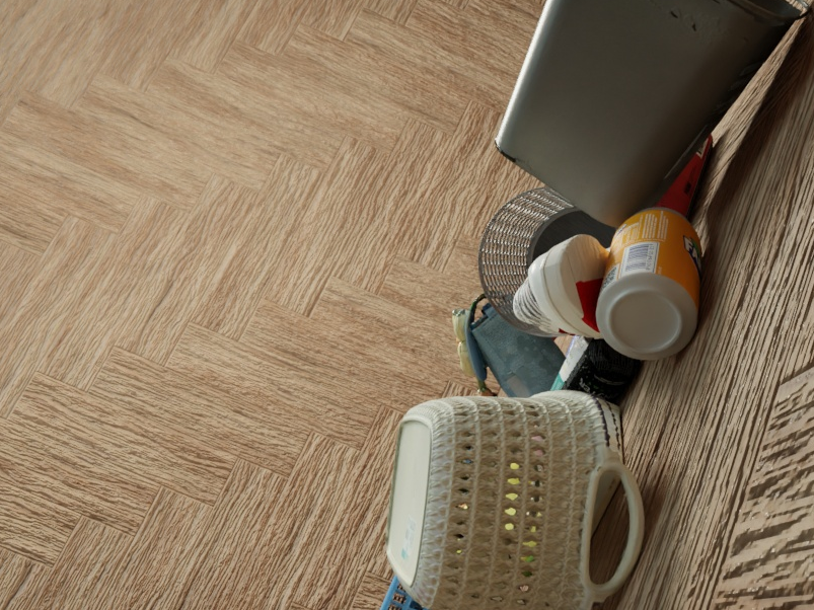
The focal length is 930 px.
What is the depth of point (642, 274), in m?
0.733
